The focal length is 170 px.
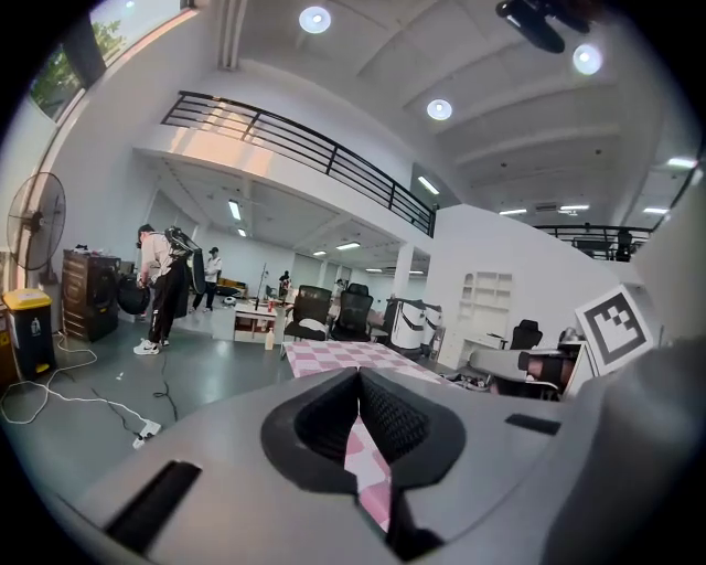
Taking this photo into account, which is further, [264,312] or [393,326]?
[393,326]

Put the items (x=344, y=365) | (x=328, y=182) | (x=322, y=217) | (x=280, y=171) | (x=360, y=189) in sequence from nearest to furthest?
(x=344, y=365)
(x=280, y=171)
(x=328, y=182)
(x=360, y=189)
(x=322, y=217)

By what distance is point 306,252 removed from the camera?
237.89 inches

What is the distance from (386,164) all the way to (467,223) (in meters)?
2.33

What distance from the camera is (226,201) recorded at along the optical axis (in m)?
3.29

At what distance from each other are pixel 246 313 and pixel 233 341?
21.55 inches

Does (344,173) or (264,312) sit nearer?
(264,312)

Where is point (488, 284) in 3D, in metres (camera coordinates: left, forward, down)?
(-2.616, 2.808, -0.028)

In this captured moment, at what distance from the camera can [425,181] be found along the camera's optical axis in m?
5.14

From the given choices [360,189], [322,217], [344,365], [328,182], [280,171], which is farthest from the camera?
[322,217]

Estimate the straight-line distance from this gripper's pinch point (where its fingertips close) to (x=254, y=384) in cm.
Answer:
181.5

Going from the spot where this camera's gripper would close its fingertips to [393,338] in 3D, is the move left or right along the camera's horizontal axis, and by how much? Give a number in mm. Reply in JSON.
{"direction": "right", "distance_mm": 656}

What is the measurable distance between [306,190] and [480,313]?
384.0 centimetres

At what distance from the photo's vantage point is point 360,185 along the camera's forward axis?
3072mm

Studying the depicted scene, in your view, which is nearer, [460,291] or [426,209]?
[460,291]

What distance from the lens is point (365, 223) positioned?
3083 millimetres

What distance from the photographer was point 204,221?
452.8cm

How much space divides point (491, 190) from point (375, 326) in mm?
7053

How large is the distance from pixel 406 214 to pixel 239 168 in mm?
3401

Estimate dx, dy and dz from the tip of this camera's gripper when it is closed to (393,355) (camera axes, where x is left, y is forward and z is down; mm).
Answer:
(-200, 770, 339)

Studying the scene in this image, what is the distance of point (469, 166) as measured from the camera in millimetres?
4493

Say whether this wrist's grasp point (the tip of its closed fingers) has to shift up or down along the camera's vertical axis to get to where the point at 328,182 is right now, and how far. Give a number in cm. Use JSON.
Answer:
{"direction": "up", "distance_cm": 175.8}

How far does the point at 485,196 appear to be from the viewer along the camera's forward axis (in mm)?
5473

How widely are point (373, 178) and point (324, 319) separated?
9.960 ft

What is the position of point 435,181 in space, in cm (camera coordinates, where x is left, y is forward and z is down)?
(-256.6, 460.8, -337.4)

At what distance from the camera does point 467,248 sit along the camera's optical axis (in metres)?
3.28

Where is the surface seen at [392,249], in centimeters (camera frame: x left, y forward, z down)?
(-107.5, 482.4, -105.5)
